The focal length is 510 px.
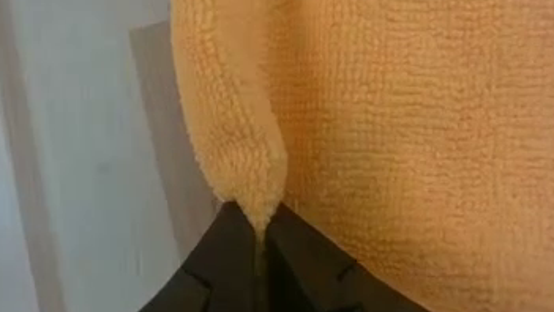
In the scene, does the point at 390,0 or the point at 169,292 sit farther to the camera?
the point at 390,0

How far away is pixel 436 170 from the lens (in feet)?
0.367

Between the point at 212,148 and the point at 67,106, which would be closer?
the point at 212,148

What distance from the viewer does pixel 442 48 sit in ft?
0.368

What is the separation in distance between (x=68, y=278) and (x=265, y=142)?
0.236 ft

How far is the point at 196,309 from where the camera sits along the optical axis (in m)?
0.063

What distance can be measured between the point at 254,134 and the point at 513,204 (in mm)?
53

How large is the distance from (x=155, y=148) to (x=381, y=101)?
0.057 m

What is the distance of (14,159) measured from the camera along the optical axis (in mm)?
136

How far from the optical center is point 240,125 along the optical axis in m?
0.103

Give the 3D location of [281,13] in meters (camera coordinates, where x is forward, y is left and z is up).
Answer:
(0.114, -0.001, 0.032)

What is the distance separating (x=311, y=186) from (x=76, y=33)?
7.6 centimetres

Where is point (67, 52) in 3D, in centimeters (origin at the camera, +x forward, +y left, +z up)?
(13.4, 5.8, 2.8)

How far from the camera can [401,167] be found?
0.112m

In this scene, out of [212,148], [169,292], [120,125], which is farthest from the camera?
[120,125]

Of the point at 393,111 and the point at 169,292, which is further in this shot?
the point at 393,111

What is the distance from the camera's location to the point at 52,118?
0.440ft

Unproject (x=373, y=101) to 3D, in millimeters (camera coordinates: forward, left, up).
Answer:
(112, -20, 12)

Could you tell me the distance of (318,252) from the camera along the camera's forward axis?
0.083 metres

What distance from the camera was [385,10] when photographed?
4.43 inches

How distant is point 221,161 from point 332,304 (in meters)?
0.045

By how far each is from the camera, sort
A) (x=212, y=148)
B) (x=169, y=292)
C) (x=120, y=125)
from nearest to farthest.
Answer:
(x=169, y=292) → (x=212, y=148) → (x=120, y=125)

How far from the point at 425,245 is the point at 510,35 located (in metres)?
0.046
